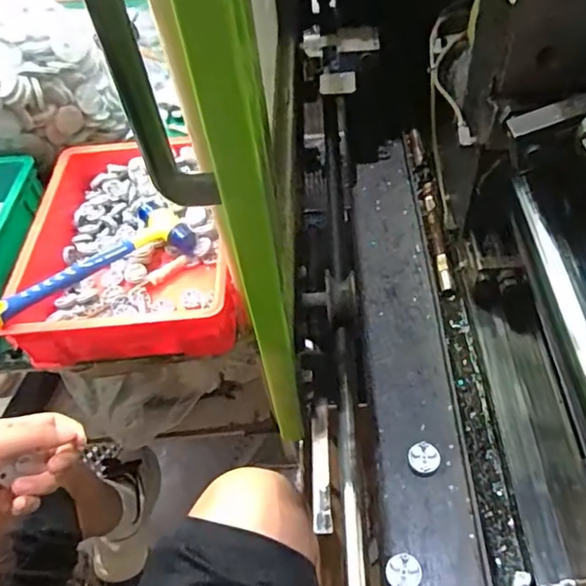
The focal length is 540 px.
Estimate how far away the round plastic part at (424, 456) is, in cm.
52.3
